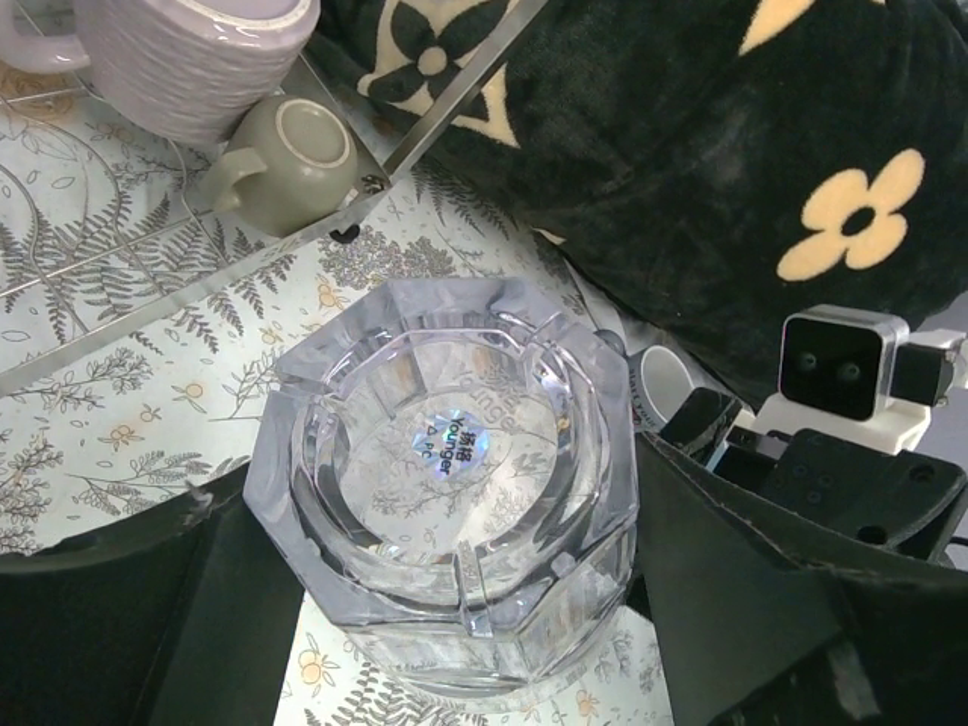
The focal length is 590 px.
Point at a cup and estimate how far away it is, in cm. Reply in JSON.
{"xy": [283, 173], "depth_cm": 28.8}
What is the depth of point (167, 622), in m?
0.075
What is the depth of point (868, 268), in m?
0.478
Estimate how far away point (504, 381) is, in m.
0.099
